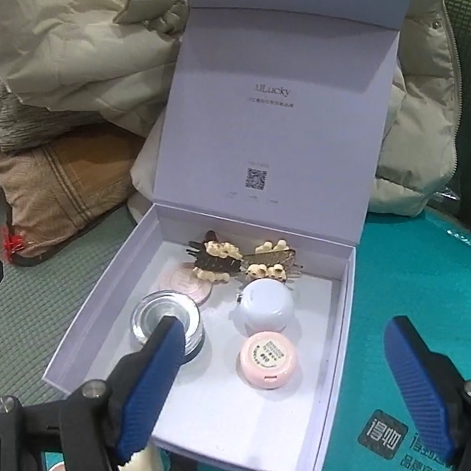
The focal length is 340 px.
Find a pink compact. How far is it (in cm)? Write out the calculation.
Position in the image: (266, 354)
Opposite edges: (239, 360), (296, 360)
Span in the image = 296 - 239 = 57 px
Real span: about 4.7 cm
Distance from the camera = focal length * real span / span in the image = 340 * 4.7 / 57 = 28.0 cm
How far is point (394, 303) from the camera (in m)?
0.343
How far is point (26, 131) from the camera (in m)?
0.325
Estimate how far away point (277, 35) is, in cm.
28.9
